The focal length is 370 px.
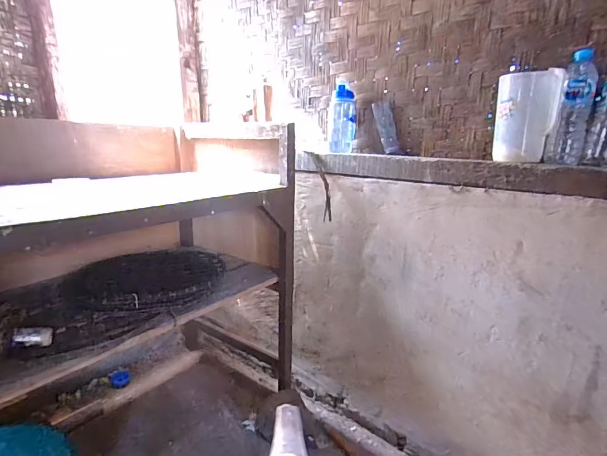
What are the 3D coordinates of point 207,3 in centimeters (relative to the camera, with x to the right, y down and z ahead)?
(-33.9, -79.1, 129.4)

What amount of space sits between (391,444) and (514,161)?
2.837 ft

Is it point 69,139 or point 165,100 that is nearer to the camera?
point 69,139

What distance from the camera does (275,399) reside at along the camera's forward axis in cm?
119.6

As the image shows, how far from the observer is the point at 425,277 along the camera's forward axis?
3.169 ft

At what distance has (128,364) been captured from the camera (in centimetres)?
141.2

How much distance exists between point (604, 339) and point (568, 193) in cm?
30.8

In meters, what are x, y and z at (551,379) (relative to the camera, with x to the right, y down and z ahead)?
(0.554, 0.338, 0.819)

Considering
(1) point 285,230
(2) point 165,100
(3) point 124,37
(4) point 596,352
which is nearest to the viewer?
(4) point 596,352

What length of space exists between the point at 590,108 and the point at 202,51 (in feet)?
3.967

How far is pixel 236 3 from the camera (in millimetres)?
1280

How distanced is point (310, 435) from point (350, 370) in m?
0.229

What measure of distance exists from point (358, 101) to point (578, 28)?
0.531m

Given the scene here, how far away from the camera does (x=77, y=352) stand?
72.8cm

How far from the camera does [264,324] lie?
1.381 metres

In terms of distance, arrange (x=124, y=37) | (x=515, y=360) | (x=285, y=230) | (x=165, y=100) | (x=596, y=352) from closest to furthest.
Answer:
(x=596, y=352) < (x=515, y=360) < (x=285, y=230) < (x=124, y=37) < (x=165, y=100)

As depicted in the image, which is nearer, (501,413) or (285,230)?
(501,413)

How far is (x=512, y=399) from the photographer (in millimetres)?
878

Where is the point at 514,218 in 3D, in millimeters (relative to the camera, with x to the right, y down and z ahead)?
(469, -22, 816)

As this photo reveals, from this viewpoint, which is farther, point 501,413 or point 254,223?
point 254,223

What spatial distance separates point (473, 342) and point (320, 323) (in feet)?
1.596

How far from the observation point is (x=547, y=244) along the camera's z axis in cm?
78.5

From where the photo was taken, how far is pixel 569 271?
2.518 ft
